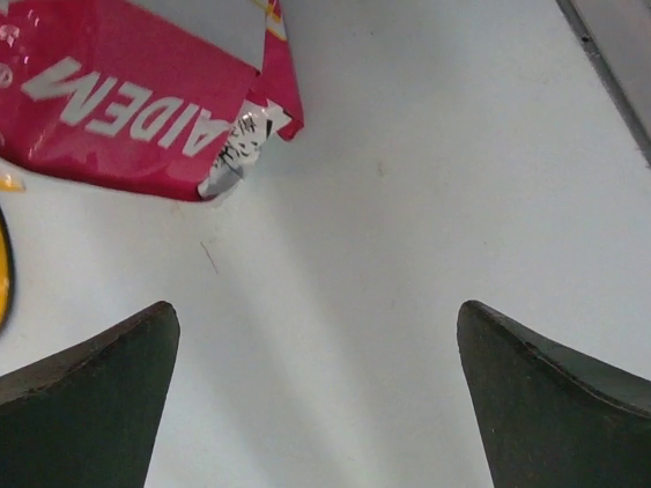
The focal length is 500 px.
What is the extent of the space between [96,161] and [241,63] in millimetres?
71

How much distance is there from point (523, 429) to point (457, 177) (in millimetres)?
161

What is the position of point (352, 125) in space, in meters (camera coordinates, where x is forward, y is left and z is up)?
(0.267, -0.014, 0.063)

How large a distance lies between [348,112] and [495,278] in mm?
114

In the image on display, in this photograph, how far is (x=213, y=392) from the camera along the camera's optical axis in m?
0.36

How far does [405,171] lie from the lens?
25.7 centimetres

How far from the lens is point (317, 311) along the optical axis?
301 mm

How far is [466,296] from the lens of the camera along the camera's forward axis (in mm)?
253

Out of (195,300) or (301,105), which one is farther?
(195,300)

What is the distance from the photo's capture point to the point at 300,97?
0.28 m

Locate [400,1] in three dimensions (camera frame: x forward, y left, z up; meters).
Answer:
(0.242, -0.036, 0.117)

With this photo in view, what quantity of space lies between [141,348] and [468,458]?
0.699ft

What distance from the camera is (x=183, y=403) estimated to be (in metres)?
0.38

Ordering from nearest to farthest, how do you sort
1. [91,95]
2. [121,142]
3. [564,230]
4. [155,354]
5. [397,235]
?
1. [155,354]
2. [91,95]
3. [121,142]
4. [564,230]
5. [397,235]

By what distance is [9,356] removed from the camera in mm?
515

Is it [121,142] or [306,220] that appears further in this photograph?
[306,220]

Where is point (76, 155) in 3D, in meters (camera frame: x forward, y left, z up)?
(0.188, 0.095, 0.034)

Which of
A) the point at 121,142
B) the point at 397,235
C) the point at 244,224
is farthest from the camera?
the point at 244,224

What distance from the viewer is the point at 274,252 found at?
12.19 inches

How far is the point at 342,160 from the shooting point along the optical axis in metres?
0.27

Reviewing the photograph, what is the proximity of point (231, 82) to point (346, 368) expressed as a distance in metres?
0.17

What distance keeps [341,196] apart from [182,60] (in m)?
0.12

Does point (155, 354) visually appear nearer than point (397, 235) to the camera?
Yes
